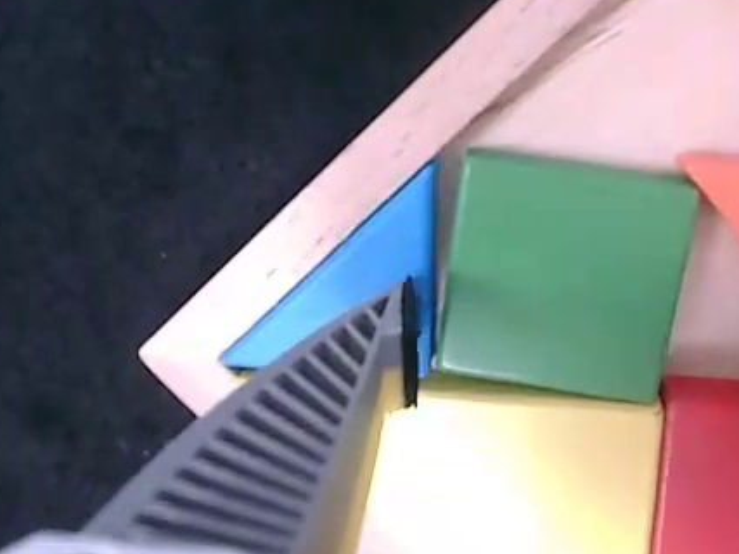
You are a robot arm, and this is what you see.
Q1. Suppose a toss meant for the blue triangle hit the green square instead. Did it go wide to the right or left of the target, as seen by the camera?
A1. right

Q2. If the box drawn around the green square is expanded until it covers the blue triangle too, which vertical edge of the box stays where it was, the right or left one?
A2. right

